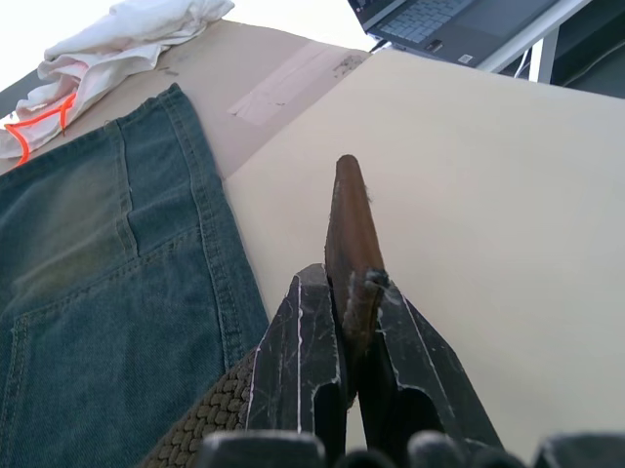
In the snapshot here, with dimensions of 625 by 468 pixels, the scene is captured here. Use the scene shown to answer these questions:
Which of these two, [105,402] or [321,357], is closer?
[321,357]

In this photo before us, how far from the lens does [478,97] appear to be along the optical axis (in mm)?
268

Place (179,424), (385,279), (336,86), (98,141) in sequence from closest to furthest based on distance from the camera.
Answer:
(385,279), (179,424), (336,86), (98,141)

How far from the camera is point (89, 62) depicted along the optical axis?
1.565 ft

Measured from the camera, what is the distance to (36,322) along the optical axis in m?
0.26

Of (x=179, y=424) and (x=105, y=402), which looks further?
(x=105, y=402)

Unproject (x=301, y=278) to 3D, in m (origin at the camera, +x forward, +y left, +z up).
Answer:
(0.080, 0.003, -0.009)

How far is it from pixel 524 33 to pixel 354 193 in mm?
662

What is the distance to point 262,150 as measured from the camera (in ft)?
1.02

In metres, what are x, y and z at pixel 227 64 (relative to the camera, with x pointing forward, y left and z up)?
(0.427, 0.098, 0.191)

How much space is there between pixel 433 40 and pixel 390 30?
10.1 cm

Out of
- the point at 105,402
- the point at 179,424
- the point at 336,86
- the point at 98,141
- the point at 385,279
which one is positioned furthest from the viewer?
the point at 98,141

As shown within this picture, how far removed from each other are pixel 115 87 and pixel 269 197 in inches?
13.92

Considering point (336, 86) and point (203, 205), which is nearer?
point (203, 205)

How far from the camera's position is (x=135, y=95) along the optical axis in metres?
0.46

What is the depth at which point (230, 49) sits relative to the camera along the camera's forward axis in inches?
17.65

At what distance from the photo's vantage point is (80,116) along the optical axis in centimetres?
47.2

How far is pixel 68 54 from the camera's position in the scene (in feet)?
1.60

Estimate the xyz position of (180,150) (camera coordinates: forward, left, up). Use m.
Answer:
(0.338, 0.119, 0.075)

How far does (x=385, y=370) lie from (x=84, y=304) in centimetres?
26.0

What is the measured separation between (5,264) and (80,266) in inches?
3.47

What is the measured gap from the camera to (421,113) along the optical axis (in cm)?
27.7

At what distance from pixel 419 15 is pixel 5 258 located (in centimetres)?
74.0
